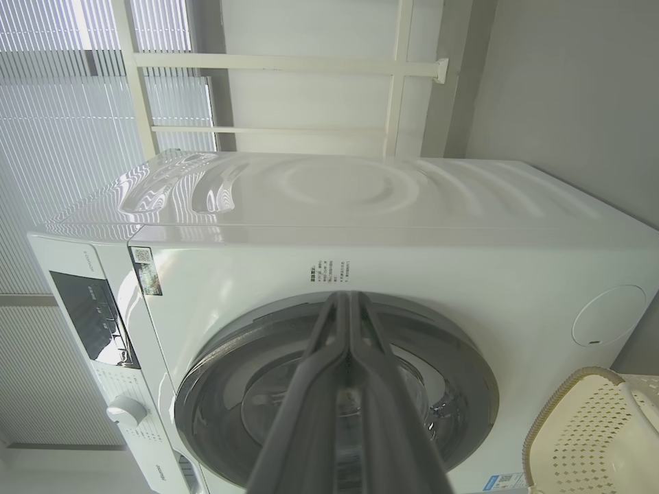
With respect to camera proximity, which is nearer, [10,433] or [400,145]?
[400,145]

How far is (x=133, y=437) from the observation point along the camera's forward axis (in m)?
0.550

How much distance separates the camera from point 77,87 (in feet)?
4.104

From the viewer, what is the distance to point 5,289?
1.659 m

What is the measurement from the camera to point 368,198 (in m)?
0.509

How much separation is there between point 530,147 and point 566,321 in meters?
0.476

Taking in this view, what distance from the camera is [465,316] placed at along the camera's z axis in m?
0.435

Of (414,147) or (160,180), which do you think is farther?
(414,147)

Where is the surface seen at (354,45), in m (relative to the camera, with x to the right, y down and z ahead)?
(0.079, -0.642, 1.050)

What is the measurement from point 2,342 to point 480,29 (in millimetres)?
2694

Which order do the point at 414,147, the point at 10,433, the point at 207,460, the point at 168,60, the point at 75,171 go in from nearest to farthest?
the point at 207,460
the point at 168,60
the point at 414,147
the point at 75,171
the point at 10,433

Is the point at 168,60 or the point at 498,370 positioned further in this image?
the point at 168,60

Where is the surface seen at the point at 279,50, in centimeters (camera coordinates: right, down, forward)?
(-16.0, -62.8, 105.7)

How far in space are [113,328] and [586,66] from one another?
88.6 cm

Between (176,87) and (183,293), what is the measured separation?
1031mm

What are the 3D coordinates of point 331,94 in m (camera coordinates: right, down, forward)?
(0.007, -0.513, 1.116)

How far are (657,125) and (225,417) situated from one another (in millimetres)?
764

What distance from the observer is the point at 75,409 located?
2071mm

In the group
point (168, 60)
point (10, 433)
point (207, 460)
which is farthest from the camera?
point (10, 433)

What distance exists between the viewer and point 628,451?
48.5 cm

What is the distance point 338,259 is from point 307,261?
0.035 meters

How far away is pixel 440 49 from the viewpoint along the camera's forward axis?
1073 mm

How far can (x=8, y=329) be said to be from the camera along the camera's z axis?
1.786 metres
